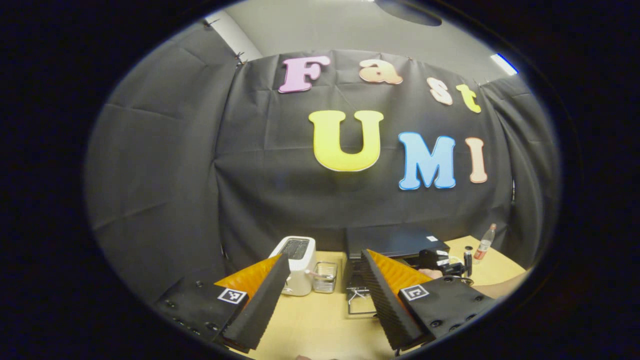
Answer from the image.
Operator: Depth estimate for the spot at pixel column 237, row 150, please. Report lengths in centimetres. Leave out the unit.
Robot: 71.6
Operator: From the camera's point of view, is the spot at pixel column 438, row 95 or the spot at pixel column 390, row 293 farther away?
Robot: spot at pixel column 438, row 95
Operator: Estimate the camera's range to the spot at pixel column 289, row 189. Report lengths in centimetres. Leave out the unit.
Robot: 72.6
Operator: For this image, is the spot at pixel column 282, row 131 less than 110 centimetres away from the camera? Reply YES or NO.
Robot: YES
Operator: Find the depth of the spot at pixel column 423, row 186. Report lengths in centimetres. Leave out the unit.
Robot: 67.1
Operator: Need depth of the spot at pixel column 224, row 127 from the camera. Report lengths in centimetres. Leave out the unit.
Robot: 68.3
